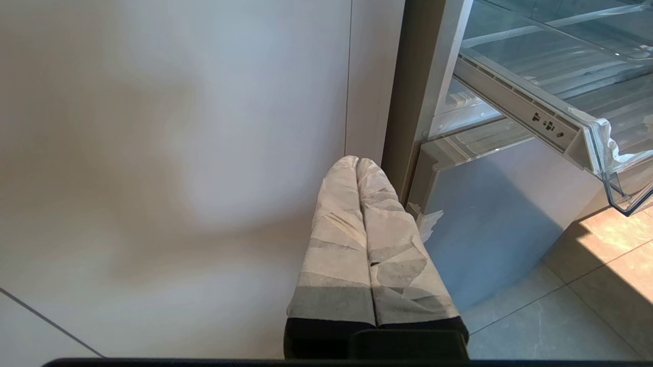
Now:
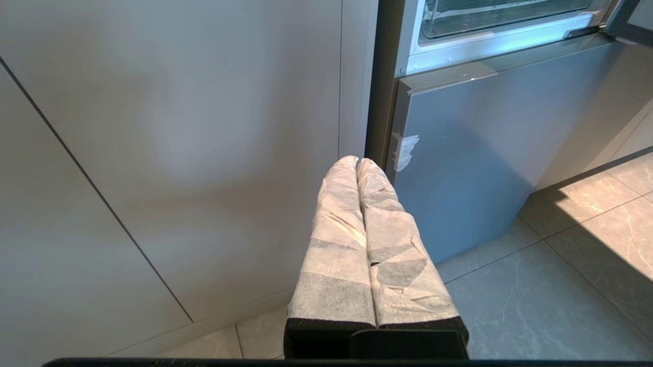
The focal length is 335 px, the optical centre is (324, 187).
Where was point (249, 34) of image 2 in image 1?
[223, 110]
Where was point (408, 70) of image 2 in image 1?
[431, 132]
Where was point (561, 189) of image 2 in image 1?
[582, 223]
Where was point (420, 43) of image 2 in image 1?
[448, 101]
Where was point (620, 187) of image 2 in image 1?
[646, 219]
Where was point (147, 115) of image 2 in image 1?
[85, 220]
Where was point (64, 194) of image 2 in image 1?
out of view
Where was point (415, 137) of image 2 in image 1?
[438, 213]
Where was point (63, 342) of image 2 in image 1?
out of view
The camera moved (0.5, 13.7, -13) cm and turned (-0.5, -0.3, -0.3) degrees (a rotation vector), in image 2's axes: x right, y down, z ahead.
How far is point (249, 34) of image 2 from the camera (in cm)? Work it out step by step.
Same point in image 1: (223, 110)
Lens distortion: small
With the camera's turn undone = (223, 110) rotated by (0.5, 0.3, 0.3) degrees = (225, 107)
Disparity in y = 107 - 34 = 73 px
Pixels from centre = 107 - 187 = -80 px
Depth = (focal length * move down - pixels from centre * move ahead) / disparity = (335 * 13.7 - (-80) * (-13)) / 73 = (4589.5 - 1040) / 73 = 3549.5 / 73 = 48.6 cm
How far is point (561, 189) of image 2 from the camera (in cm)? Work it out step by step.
Same point in image 1: (582, 223)
Lens distortion: small
With the camera's turn undone = (582, 223) rotated by (0.5, 0.3, 0.3) degrees = (584, 222)
Disparity in y = 222 - 189 = 33 px
Pixels from centre = 222 - 187 = 35 px
Depth = (focal length * move down - pixels from centre * move ahead) / disparity = (335 * 13.7 - 35 * (-13)) / 33 = (4589.5 - (-455)) / 33 = 5044.5 / 33 = 152.9 cm
